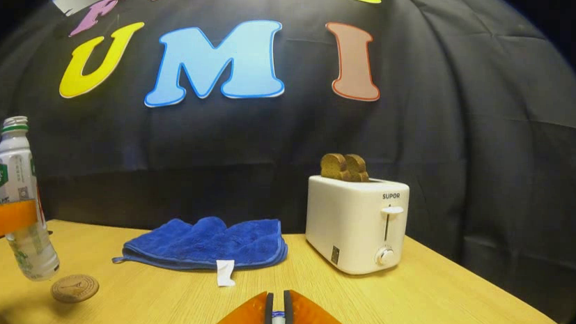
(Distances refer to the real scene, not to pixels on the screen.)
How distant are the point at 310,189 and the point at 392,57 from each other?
58.4 centimetres

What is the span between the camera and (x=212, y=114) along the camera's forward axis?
0.520 m

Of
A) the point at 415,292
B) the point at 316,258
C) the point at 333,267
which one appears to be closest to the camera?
the point at 415,292

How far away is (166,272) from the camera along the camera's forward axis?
287 mm

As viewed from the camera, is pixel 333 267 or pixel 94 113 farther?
pixel 94 113

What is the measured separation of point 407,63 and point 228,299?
85.1 centimetres

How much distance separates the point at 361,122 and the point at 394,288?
0.467 metres

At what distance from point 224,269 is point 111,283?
7.86 inches

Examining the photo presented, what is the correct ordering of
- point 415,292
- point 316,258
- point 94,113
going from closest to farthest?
point 415,292, point 316,258, point 94,113

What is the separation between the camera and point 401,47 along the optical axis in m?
0.614

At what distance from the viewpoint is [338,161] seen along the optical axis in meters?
0.394

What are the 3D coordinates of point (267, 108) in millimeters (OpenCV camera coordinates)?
(-49, -153, 539)

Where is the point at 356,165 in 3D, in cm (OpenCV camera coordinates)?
(12.5, 0.4, 39.2)

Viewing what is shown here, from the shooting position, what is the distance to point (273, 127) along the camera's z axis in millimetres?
538

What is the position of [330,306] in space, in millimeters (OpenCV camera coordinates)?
(57, 198, 215)

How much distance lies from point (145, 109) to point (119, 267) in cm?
44.5

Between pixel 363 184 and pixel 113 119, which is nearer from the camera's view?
pixel 363 184

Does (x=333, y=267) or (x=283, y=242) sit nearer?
(x=333, y=267)

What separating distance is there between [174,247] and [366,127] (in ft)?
1.847

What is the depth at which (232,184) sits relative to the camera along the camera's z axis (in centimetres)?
52.3

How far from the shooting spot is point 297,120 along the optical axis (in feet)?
1.794

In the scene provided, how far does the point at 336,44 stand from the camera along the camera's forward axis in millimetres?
585

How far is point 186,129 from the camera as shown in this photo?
50.9cm
